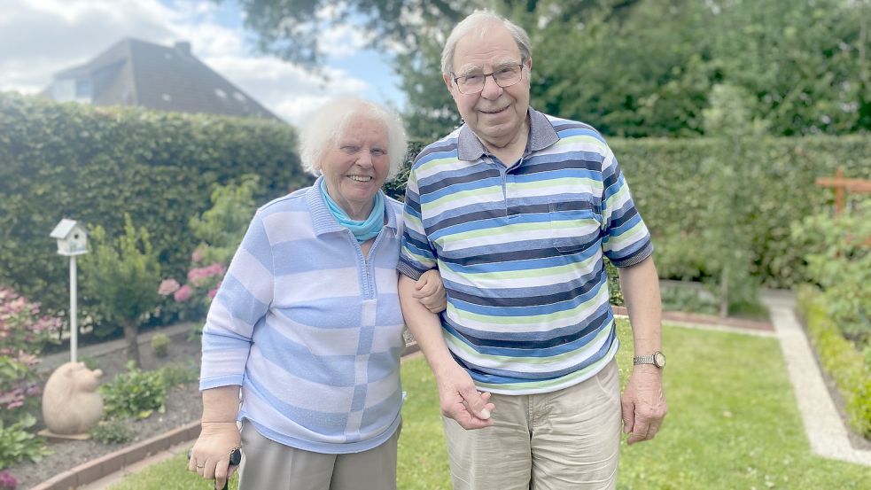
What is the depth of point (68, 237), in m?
4.19
